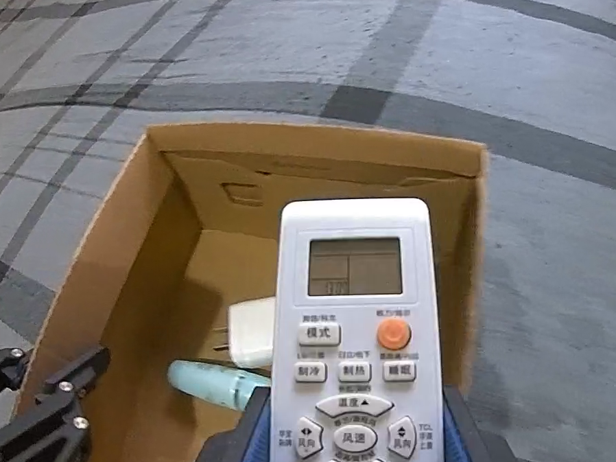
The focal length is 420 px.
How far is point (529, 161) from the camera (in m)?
0.343
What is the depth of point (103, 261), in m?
0.219
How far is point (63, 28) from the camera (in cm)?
59.3
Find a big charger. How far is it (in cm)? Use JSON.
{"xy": [252, 338], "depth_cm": 25.9}
